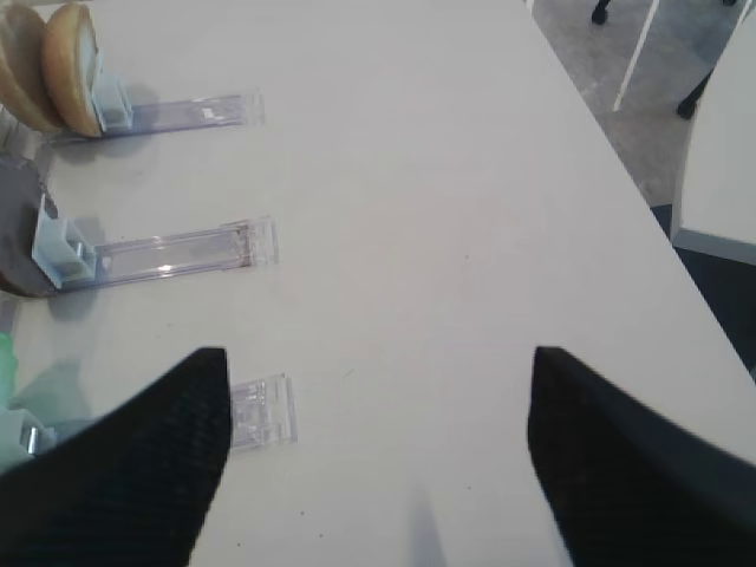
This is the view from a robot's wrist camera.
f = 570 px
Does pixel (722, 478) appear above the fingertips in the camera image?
No.
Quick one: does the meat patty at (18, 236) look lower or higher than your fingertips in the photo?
Higher.
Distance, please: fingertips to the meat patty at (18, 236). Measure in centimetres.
Around 24.3 centimetres.
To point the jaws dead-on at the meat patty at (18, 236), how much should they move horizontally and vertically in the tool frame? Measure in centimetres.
Left 17.6 centimetres and down 2.3 centimetres.
